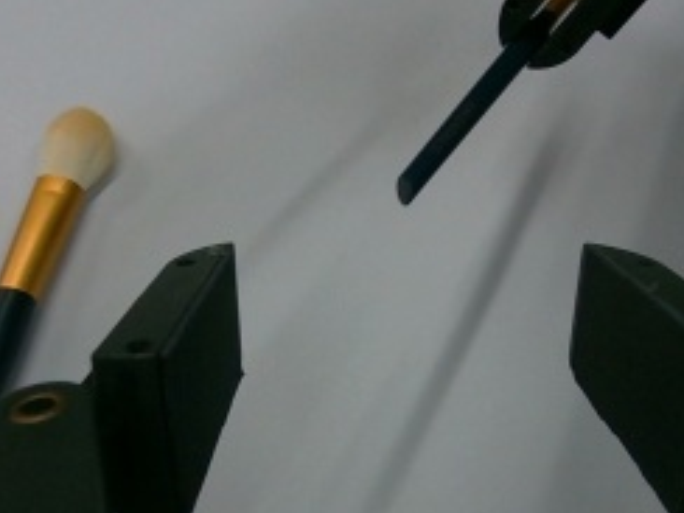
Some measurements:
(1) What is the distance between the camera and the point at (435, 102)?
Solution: approximately 27.5 centimetres
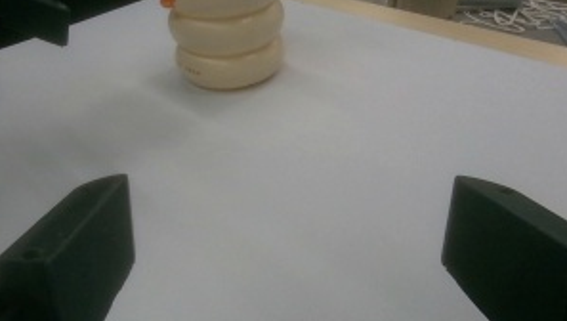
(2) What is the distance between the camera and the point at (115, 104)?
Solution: approximately 35.6 centimetres
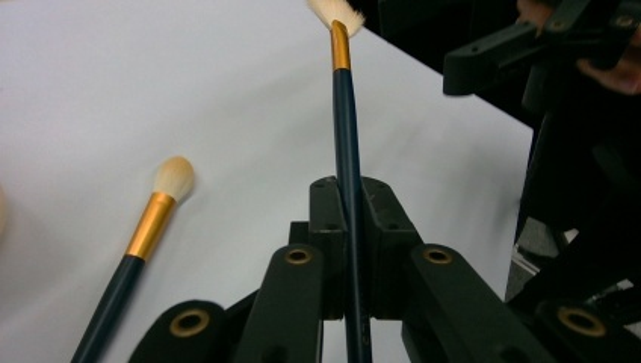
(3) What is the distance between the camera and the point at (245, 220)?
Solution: approximately 23.4 centimetres
